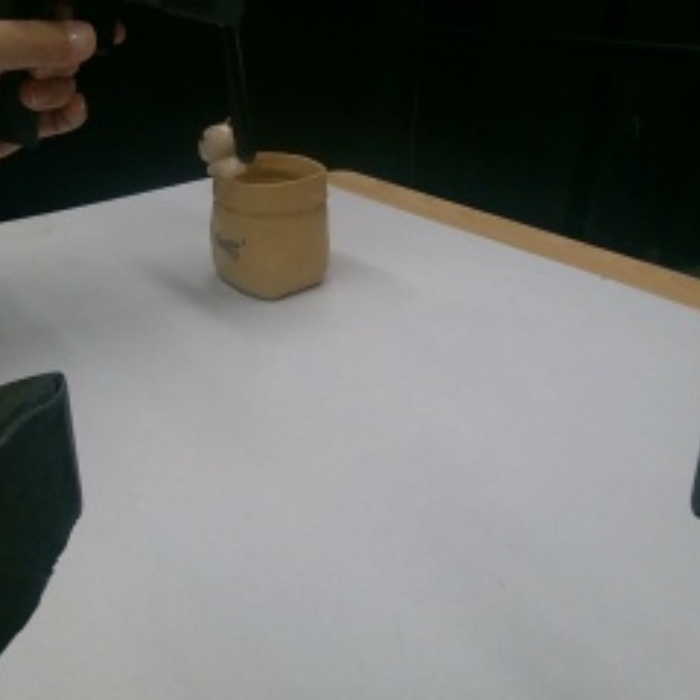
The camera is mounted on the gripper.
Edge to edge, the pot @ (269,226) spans 7 centimetres.
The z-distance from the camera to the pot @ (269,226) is 39 centimetres.
